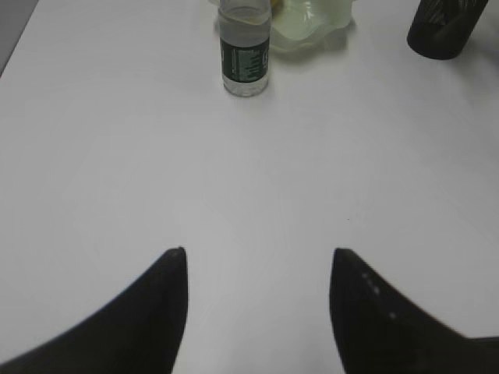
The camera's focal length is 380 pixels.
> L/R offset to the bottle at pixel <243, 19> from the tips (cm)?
That's 1.1 cm left.
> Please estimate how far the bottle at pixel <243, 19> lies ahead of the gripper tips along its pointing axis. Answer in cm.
34.1 cm more.
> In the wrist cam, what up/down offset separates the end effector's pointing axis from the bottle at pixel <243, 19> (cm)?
That's 7.9 cm up, gripper frame.
